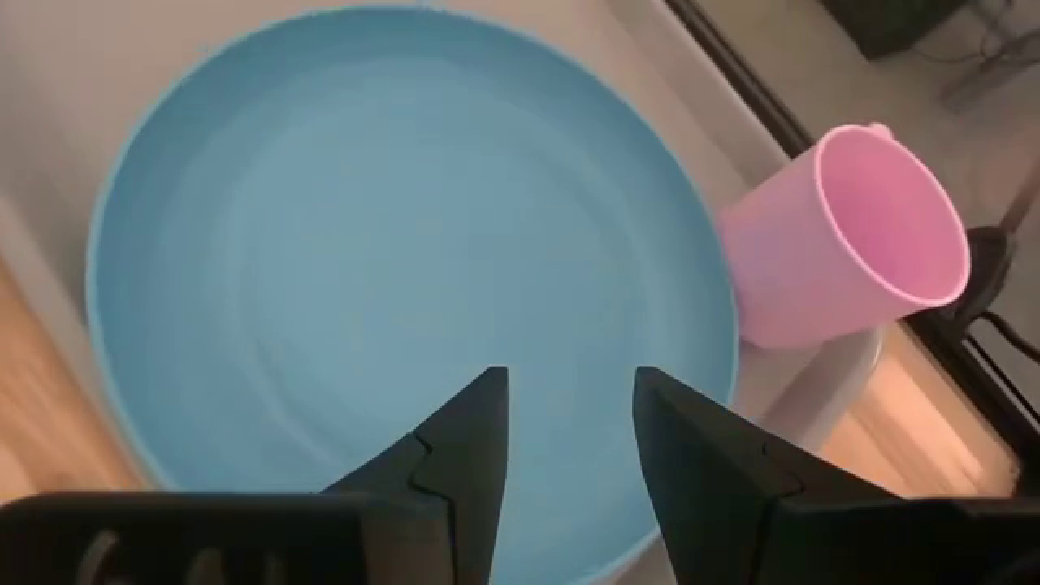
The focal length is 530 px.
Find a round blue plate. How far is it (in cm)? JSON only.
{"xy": [407, 244], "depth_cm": 23.5}
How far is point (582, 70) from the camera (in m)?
0.275
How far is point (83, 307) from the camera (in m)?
0.182
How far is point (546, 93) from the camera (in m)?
0.279
